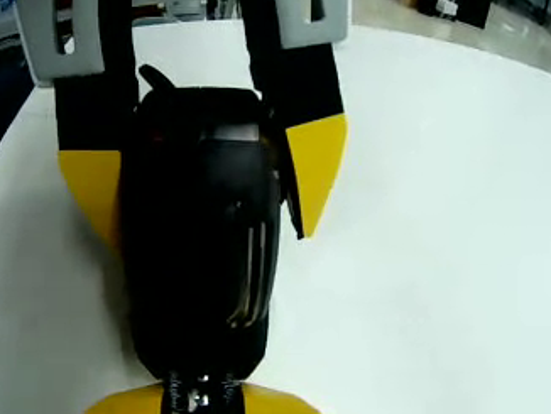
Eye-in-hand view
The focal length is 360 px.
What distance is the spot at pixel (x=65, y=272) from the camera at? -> approx. 14.8 centimetres
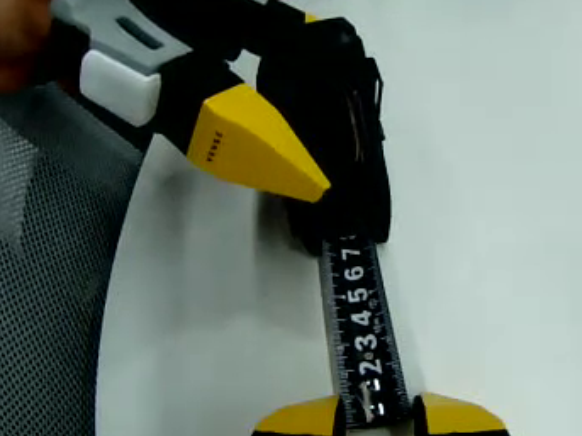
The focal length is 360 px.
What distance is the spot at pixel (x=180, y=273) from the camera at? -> approx. 19.1 centimetres
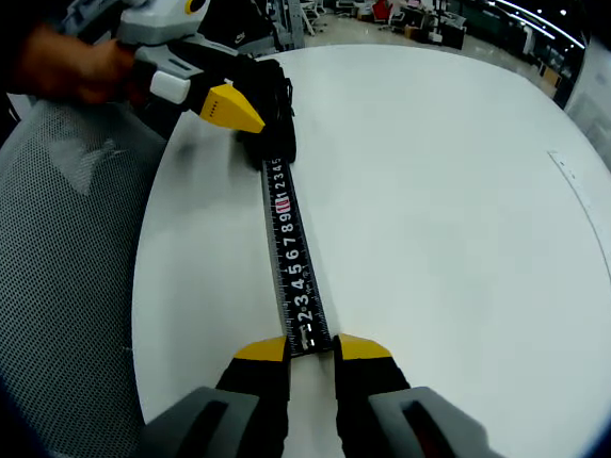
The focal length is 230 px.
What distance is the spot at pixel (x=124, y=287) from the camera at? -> approx. 16.9 centimetres
